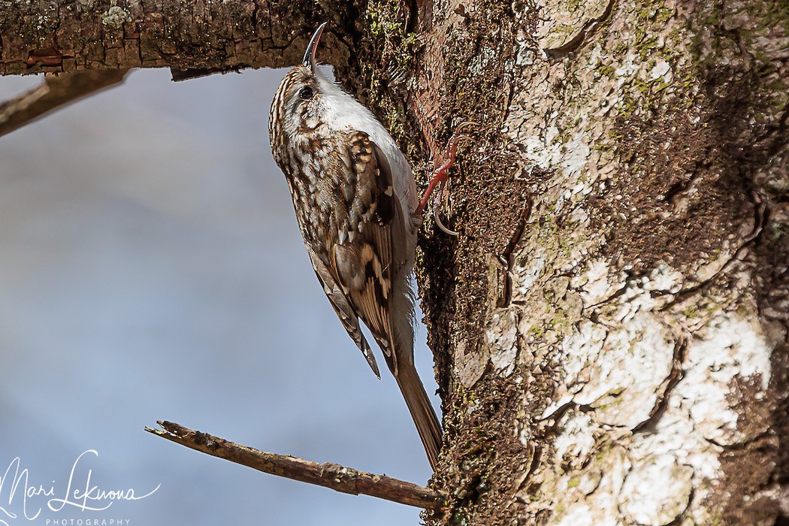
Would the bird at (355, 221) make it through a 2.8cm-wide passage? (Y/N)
N
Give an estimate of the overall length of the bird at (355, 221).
12.0cm
